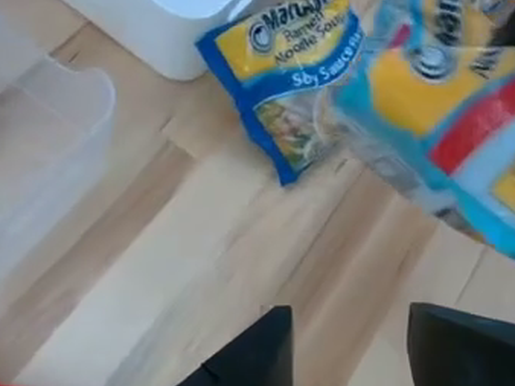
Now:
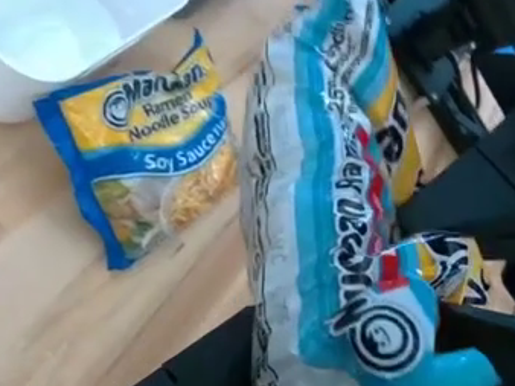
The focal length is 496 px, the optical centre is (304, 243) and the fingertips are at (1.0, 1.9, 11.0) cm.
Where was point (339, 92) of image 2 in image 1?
out of view
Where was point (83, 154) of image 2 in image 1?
[242, 84]
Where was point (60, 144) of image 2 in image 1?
[223, 77]
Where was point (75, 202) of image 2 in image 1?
[243, 128]
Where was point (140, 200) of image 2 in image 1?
[295, 115]
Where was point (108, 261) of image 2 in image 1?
[280, 178]
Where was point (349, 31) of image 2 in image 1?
out of view
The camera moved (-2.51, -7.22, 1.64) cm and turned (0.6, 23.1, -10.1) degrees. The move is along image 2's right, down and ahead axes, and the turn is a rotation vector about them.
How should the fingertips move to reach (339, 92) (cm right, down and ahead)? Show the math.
In image 1: out of view, so can't triangulate
Depth by eye ≈ 10.4 cm
Right of the camera = (x - centre x) · depth / focal length = (339 - 304) · 10.4 / 496 = 0.7 cm
Down from the camera = (y - centre y) · depth / focal length = (92 - 243) · 10.4 / 496 = -3.2 cm
From the fingertips = (right, down, depth) - fingertips = (0.7, -3.2, 10.4) - (1.0, 1.9, 11.0) = (-0.3, -5.1, -0.6) cm
Would closing now pinch that exact spot? no
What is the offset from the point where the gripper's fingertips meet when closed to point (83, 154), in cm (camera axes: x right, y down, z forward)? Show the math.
In image 1: (242, 84)
Lens distortion: small
With the camera's turn undone = (242, 84) rotated by (-0.6, -23.1, 10.1) degrees = (52, 40)
Disparity in y = 40 - 154 = -114 px
Pixels from centre = 40 - 243 = -203 px
Depth = (focal length · move down - pixels from centre · move ahead) / disparity = (496 · (-7.22) - (-203) · 1.64) / (-114) = (-3581.12 - (-332.92)) / (-114) = -3248.2 / (-114) = 28.5 cm
Right of the camera = (x - centre x) · depth / focal length = (83 - 304) · 28.5 / 496 = -12.7 cm
Down from the camera = (y - centre y) · depth / focal length = (154 - 243) · 28.5 / 496 = -5.1 cm
From the fingertips = (right, down, depth) - fingertips = (-12.7, -5.1, 28.5) - (1.0, 1.9, 11.0) = (-13.7, -7.0, 17.5) cm
Would closing now pinch that exact spot? no
